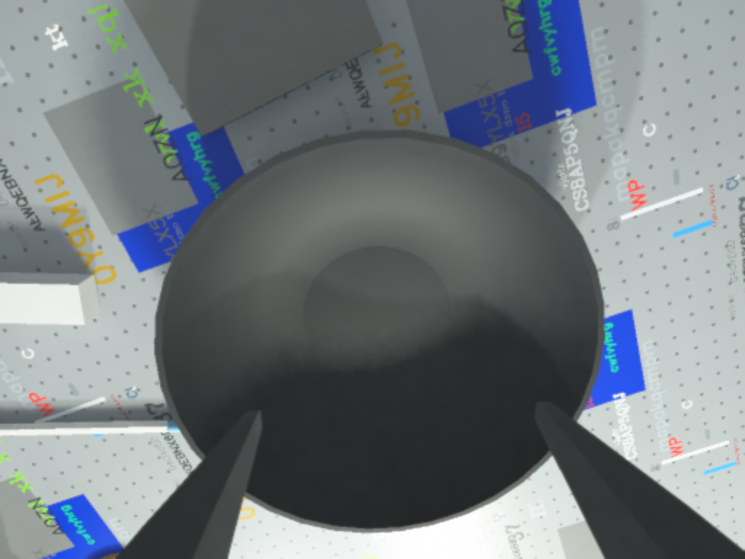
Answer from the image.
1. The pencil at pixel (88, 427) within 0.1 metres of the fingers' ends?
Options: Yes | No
No
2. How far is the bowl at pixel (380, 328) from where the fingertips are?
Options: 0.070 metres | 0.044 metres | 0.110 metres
0.110 metres
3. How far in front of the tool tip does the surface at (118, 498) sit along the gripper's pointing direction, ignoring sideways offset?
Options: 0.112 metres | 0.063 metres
0.112 metres
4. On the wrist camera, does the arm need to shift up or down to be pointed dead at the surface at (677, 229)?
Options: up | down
up
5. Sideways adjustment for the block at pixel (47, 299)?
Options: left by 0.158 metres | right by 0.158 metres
left by 0.158 metres
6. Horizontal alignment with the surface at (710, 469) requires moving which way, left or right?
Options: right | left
right
